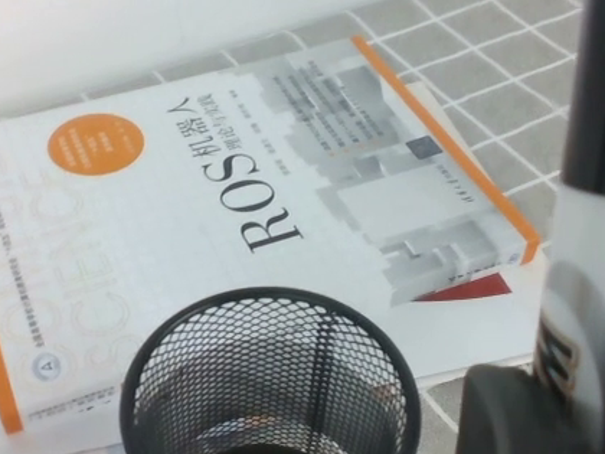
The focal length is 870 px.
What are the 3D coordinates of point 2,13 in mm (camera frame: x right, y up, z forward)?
(-168, 119, 485)

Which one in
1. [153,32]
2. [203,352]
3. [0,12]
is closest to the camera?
[203,352]

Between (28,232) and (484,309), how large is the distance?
22.8cm

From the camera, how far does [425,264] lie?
0.42 meters

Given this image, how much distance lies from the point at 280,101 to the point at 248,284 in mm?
140

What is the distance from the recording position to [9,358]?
0.38 meters

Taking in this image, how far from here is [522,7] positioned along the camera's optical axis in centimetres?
63.1

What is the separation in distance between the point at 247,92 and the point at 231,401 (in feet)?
0.78

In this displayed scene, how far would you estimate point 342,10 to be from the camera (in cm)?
62.0

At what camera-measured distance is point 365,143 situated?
484 millimetres

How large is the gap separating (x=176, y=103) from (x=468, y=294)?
20.2cm

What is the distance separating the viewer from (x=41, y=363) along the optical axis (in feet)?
1.23

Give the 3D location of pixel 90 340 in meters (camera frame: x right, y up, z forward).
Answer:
(-0.095, -0.051, 0.385)

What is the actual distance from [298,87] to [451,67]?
0.12m

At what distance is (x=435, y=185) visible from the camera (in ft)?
1.51

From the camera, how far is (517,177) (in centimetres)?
50.2

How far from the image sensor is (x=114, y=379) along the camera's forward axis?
373mm

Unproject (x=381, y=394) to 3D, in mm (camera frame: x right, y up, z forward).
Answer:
(26, -56, 291)

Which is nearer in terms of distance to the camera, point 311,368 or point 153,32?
point 311,368

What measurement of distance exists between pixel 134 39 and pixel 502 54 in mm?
239

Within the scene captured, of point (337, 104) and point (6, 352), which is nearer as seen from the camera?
point (6, 352)

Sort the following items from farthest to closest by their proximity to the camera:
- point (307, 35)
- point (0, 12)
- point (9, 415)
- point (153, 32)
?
point (307, 35) → point (153, 32) → point (0, 12) → point (9, 415)
